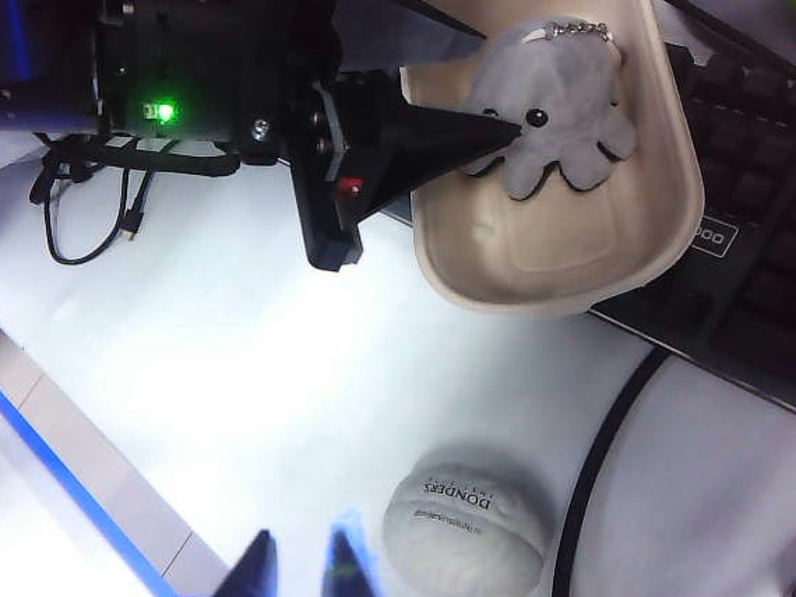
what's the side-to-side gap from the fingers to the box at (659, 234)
12.9 cm right
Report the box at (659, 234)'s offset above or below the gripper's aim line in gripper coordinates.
3.7 cm down
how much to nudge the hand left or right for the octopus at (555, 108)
8.8 cm right
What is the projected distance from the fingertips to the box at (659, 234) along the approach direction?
17.6 cm
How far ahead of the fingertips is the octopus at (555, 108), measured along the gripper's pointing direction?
21.1 cm
